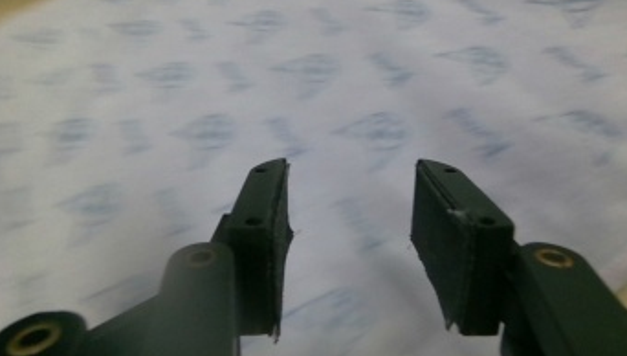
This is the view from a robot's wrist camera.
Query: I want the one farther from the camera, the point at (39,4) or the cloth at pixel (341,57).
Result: The point at (39,4) is further away.
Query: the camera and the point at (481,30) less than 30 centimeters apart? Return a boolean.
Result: true
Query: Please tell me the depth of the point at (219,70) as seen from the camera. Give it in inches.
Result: It's 8.5 inches away.
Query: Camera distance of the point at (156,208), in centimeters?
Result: That's 17.8 centimeters.
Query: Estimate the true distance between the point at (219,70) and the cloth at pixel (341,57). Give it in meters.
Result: Roughly 0.067 meters in a straight line.
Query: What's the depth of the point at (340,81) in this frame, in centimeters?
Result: About 19.5 centimeters from the camera.
